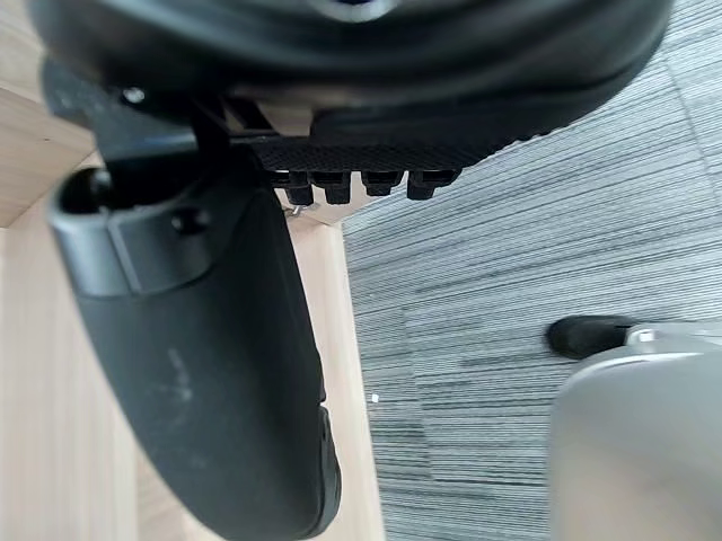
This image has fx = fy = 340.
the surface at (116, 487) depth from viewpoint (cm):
31.8
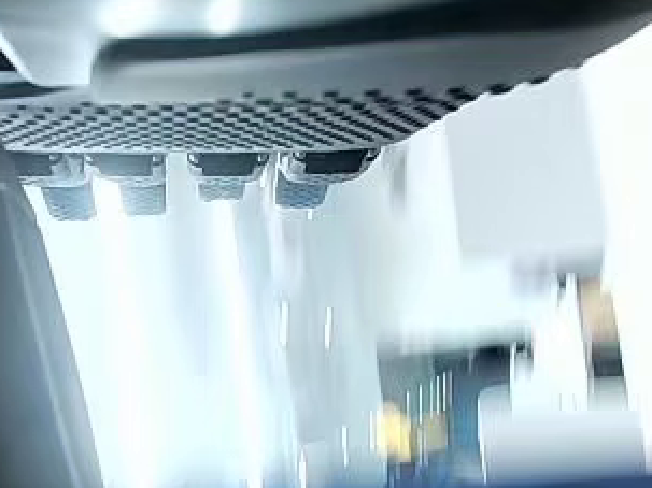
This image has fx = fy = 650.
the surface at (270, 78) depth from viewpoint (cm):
6.3
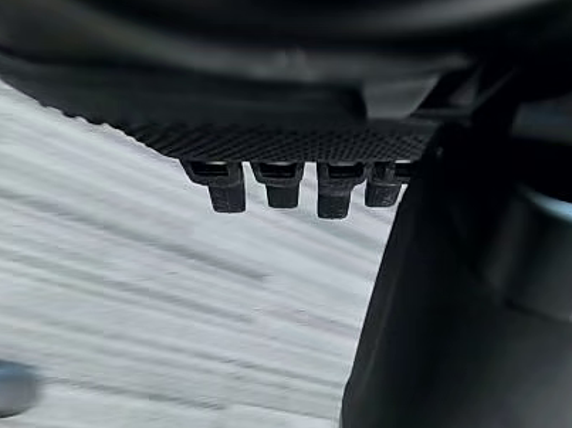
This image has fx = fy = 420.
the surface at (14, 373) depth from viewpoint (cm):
48.2
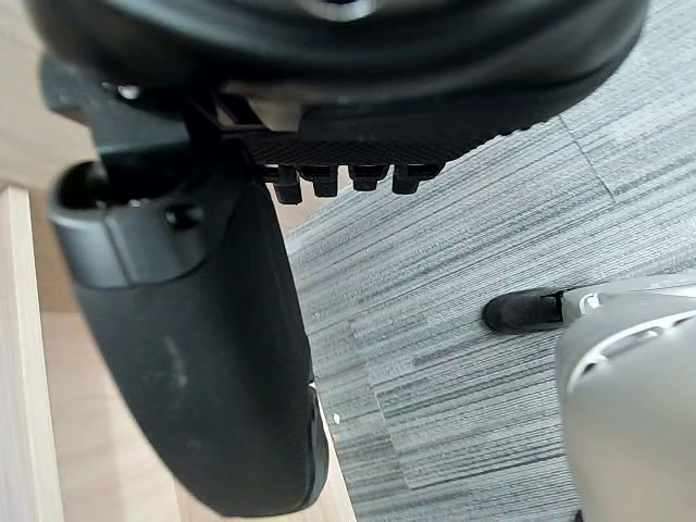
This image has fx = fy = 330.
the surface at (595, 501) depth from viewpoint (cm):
12.4
